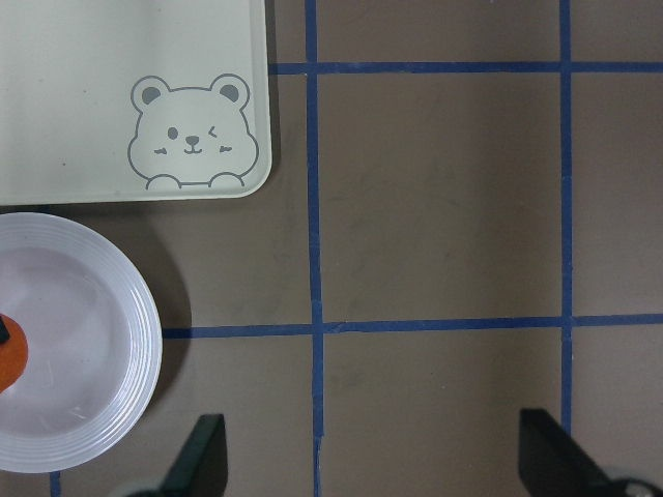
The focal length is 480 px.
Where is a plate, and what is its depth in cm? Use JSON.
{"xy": [79, 299], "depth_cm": 43.2}
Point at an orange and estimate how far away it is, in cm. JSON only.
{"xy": [12, 337], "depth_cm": 37.4}
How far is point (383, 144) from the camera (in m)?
0.444
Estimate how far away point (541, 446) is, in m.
0.131
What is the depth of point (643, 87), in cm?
45.2
